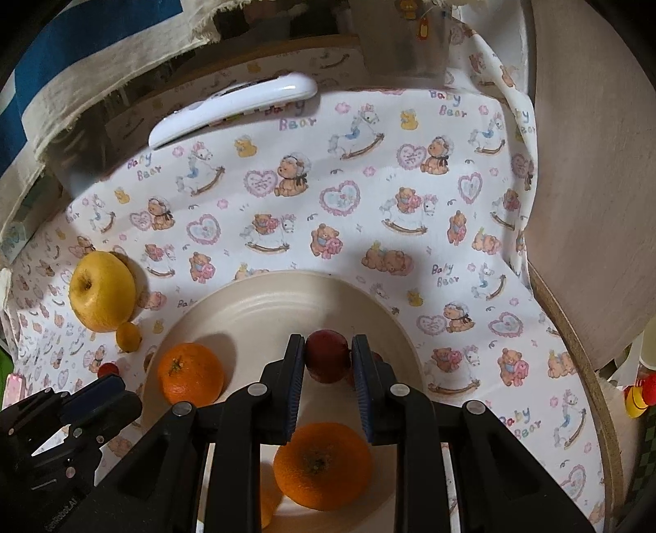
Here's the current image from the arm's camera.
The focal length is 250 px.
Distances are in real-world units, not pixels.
**Question:** Could you work out the distance between the spot at pixel x=290, y=447 and the spot at pixel x=136, y=271? Answer in a sentence.
**Answer:** I'd say 26.1cm.

**Question:** Estimate how far the spot at pixel x=331, y=361 lies from the spot at pixel x=392, y=298 in the physical scene. Tell me briefly.
**Answer:** 13.0cm or so.

**Question:** Range to the spot at pixel x=495, y=353? Tell me briefly.
**Answer:** 16.2cm or so.

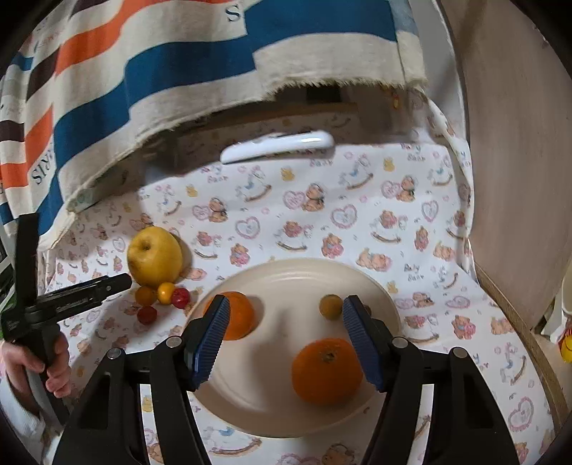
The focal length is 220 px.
**Question:** Could you work out the distance between the spot at pixel x=226, y=126 and the spot at pixel x=220, y=400? Answer in a sentence.
**Answer:** I'd say 41.0cm.

**Question:** Estimate how far the spot at pixel x=289, y=319 lies from the spot at pixel x=355, y=252 in the physical scene. Tell me briefly.
**Answer:** 13.9cm or so.

**Question:** Range to the spot at pixel x=289, y=319? Tell me briefly.
**Answer:** 20.7cm or so.

